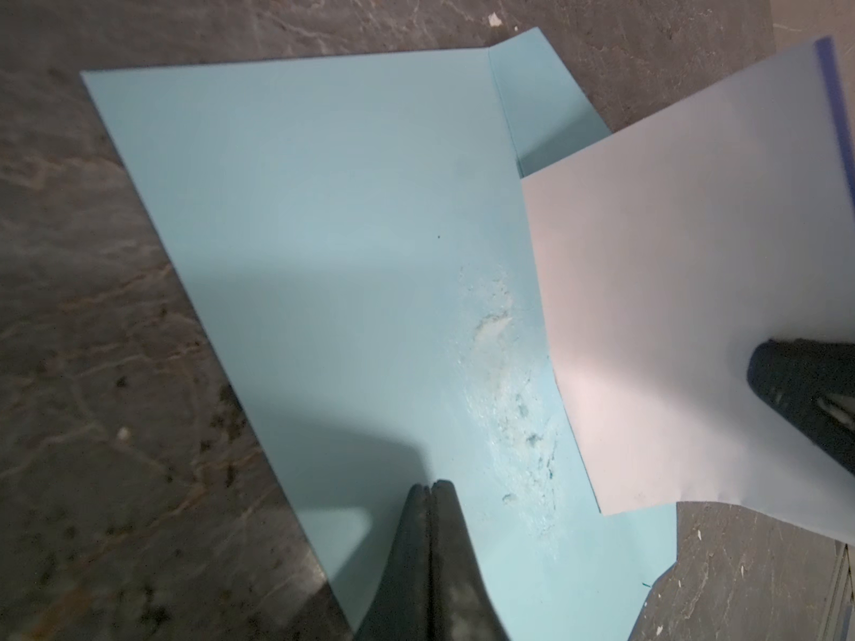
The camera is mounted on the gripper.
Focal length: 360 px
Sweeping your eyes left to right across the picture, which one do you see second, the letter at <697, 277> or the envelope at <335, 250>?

the letter

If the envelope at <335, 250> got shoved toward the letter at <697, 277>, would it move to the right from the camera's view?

yes

